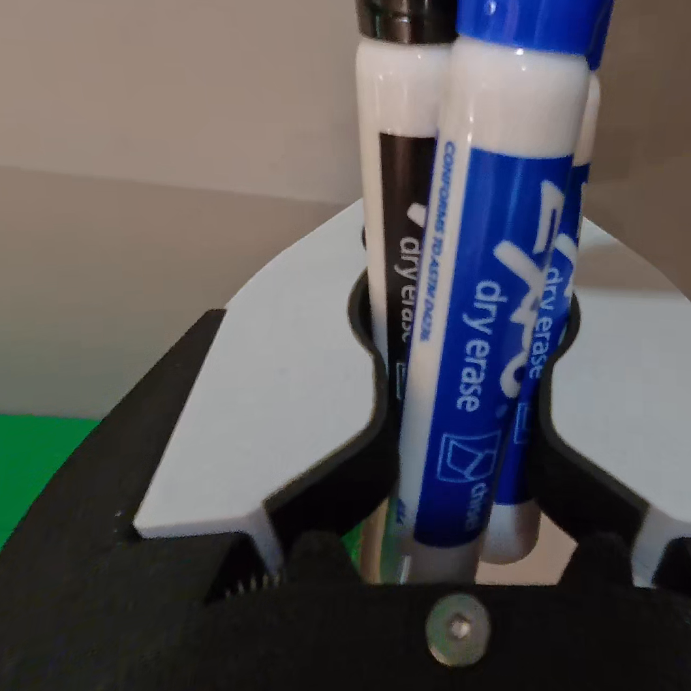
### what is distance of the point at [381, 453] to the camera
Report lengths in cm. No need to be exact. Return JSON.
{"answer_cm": 8}

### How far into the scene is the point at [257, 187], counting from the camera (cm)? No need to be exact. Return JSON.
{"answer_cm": 17}

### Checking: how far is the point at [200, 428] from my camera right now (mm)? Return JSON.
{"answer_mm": 82}

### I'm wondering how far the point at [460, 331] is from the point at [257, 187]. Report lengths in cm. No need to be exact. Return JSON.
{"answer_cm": 12}

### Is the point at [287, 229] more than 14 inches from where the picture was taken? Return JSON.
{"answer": false}

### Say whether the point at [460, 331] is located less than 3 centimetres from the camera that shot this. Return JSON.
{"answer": false}

